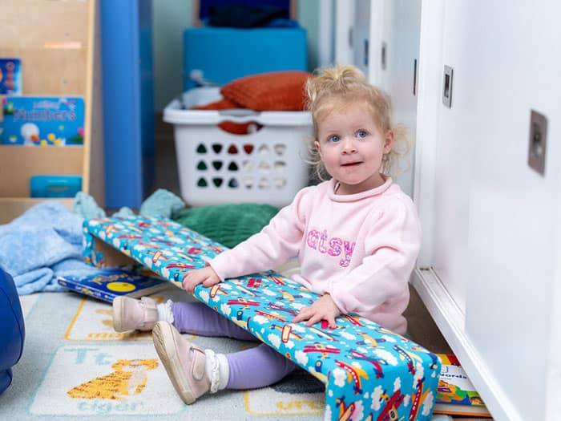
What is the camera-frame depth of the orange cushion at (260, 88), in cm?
241.2
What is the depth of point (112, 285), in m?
1.702
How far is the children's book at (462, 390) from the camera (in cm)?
122.1
